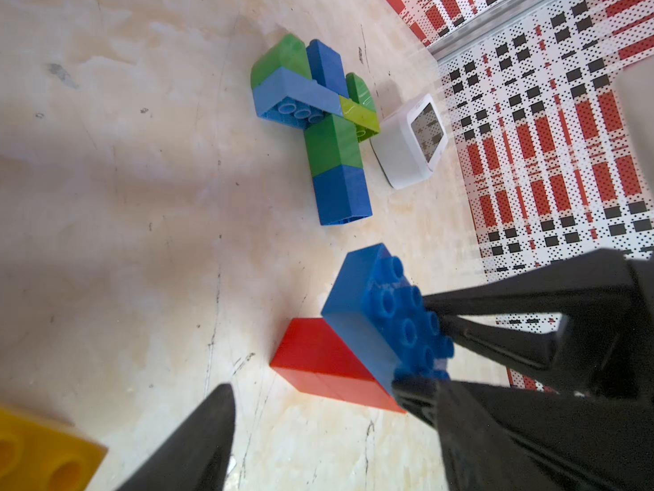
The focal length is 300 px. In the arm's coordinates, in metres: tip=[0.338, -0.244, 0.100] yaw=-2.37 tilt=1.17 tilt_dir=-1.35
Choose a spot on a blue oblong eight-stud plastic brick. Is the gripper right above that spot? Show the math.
Blue oblong eight-stud plastic brick: at (374, 312)
Spot straight below the gripper: (195, 391)
Error right in the image ≈ 0.011 m
Error up in the image ≈ 0.026 m
Image right, in the arm's axes = (cos(yaw), sin(yaw)) = (cos(-2.37), sin(-2.37)) = (-0.717, -0.697)
Image up, in the arm's axes = (-sin(yaw), cos(yaw)) = (0.697, -0.717)
Move = error right × image right + error up × image up = 0.011 × (-0.717, -0.697) + 0.026 × (0.697, -0.717) = (0.010, -0.026) m
New position = tip + move = (0.338, -0.244) + (0.010, -0.026) = (0.348, -0.270) m
Distance to move = √(0.010² + (-0.026)²) = 0.028 m
Lined up (within 0.02 m)? 0.028 ≥ 0.02, so no
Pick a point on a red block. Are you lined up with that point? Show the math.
Red block: at (315, 360)
Spot straight below the gripper: (195, 391)
Error right in the image ≈ 0.048 m
Error up in the image ≈ 0.013 m
Image right, in the arm's axes = (cos(yaw), sin(yaw)) = (cos(-2.37), sin(-2.37)) = (-0.717, -0.697)
Image up, in the arm's axes = (-sin(yaw), cos(yaw)) = (0.697, -0.717)
Move = error right × image right + error up × image up = 0.048 × (-0.717, -0.697) + 0.013 × (0.697, -0.717) = (-0.025, -0.043) m
New position = tip + move = (0.338, -0.244) + (-0.025, -0.043) = (0.313, -0.287) m
Distance to move = √((-0.025)² + (-0.043)²) = 0.050 m
Lined up (within 0.02 m)? 0.050 ≥ 0.02, so no
